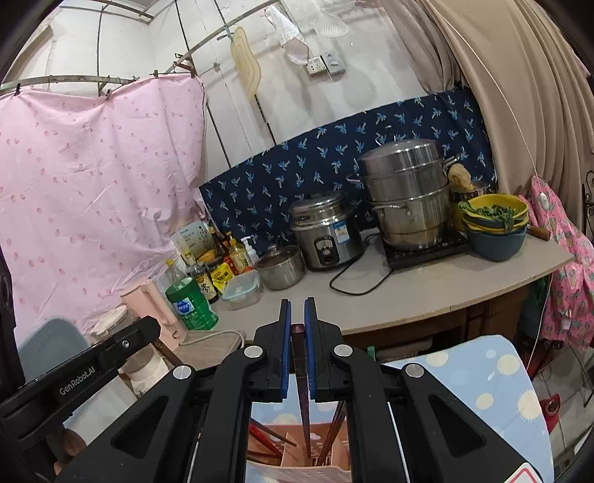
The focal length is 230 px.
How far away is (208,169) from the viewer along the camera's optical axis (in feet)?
3.894

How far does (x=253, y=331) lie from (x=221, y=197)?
2.498 ft

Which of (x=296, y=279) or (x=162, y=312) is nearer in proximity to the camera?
(x=162, y=312)

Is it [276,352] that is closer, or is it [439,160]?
[276,352]

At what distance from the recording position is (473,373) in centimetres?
28.8

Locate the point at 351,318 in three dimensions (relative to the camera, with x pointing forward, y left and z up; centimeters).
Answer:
(56.2, -13.5, -17.5)

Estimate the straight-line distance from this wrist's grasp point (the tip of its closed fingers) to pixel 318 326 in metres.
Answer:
0.033

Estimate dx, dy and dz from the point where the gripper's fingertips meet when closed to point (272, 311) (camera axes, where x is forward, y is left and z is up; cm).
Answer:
(59.8, 8.5, -16.2)

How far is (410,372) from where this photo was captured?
6.2cm

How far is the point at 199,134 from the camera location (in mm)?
1050

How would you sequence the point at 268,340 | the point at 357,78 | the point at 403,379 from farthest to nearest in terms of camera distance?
1. the point at 357,78
2. the point at 268,340
3. the point at 403,379

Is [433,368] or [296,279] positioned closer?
[433,368]

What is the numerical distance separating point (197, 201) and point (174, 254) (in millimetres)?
319

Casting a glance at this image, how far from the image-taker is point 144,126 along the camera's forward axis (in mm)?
763

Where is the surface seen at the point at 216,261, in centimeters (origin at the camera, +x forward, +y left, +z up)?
(97.0, 36.2, -4.9)

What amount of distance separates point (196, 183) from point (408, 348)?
122.0 centimetres

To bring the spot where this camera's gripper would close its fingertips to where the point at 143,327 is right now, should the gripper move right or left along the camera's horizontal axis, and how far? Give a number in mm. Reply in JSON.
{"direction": "left", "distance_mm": 110}

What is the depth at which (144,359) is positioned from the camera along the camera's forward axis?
50.4 centimetres

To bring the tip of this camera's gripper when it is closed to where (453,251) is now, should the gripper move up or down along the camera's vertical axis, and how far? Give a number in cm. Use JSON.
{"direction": "up", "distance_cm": 3.2}

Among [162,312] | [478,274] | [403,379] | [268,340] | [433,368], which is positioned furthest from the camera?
[162,312]

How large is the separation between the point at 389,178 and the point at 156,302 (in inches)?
30.04

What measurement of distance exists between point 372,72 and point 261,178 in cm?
76.9

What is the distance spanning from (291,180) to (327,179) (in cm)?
16.5

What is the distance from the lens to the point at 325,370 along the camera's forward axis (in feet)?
0.233

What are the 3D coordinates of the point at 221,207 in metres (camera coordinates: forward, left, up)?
(1.170, 0.409, 0.226)

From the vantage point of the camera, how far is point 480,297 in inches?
16.49

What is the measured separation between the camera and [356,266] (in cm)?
80.9
